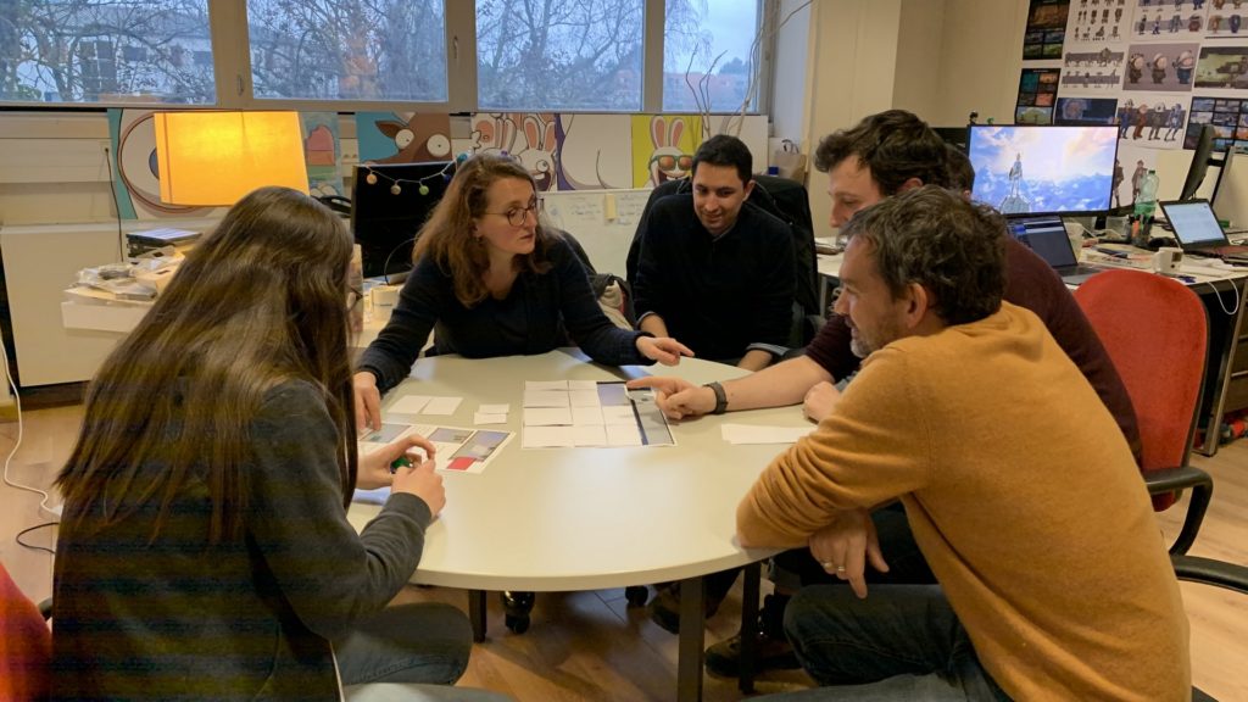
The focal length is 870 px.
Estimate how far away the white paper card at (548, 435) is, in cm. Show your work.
Edges: (522, 437), (574, 436)
True span ≈ 9.7 cm
Span in pixels = sqrt((574 - 522)^2 + (437 - 436)^2) = 52 px
Distance from the camera = focal length * true span / span in pixels = 870 * 9.7 / 52 = 162.3 cm
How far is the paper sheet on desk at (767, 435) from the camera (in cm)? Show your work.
Edges: (720, 429), (814, 429)
True span ≈ 17.8 cm
Span in pixels = 814 - 720 = 94 px
Distance from the camera = focal length * true span / span in pixels = 870 * 17.8 / 94 = 164.7 cm
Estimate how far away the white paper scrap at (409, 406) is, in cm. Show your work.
Edges: (388, 411), (429, 396)
True span ≈ 9.1 cm
Span in pixels = sqrt((429 - 388)^2 + (411 - 396)^2) = 44 px
Distance from the camera = focal length * true span / span in pixels = 870 * 9.1 / 44 = 179.9 cm
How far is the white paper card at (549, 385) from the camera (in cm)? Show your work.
Edges: (524, 385), (568, 385)
True span ≈ 9.8 cm
Span in pixels = 568 - 524 = 44 px
Distance from the camera = focal length * true span / span in pixels = 870 * 9.8 / 44 = 193.8 cm
